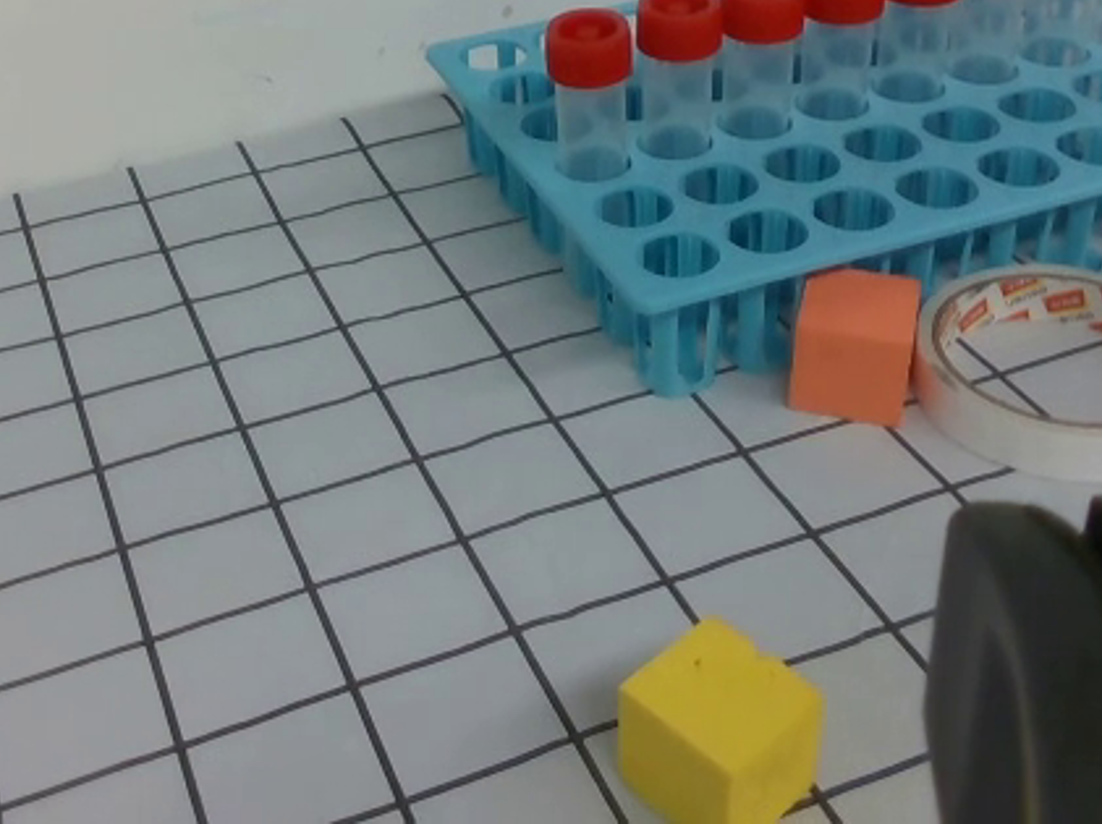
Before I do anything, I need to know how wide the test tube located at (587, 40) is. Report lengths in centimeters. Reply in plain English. Side to side, the width of the test tube located at (587, 40) is about 2.3 centimeters.
